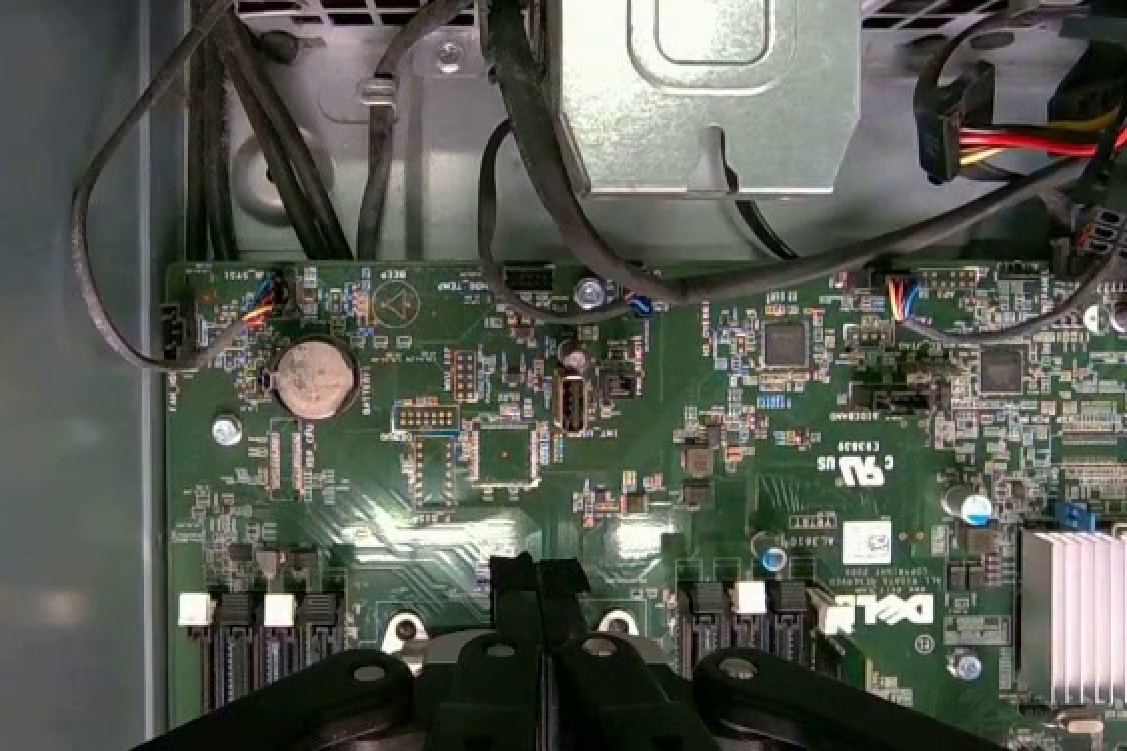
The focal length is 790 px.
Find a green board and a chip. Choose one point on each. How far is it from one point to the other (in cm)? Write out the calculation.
Green board: pixel (756, 416), depth: about 20.8 cm
Chip: pixel (788, 350), depth: about 20.7 cm
Offset in the image plane: about 1.9 cm
Depth offset = 20.8 - 20.7 = 0.1 cm
Distance = sqrt(offset in the image plane^2 + depth offset^2) = sqrt(1.9^2 + 0.1^2) = 1.9 cm
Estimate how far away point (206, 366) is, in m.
0.206
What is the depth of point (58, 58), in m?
0.159
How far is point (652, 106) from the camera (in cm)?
12.4
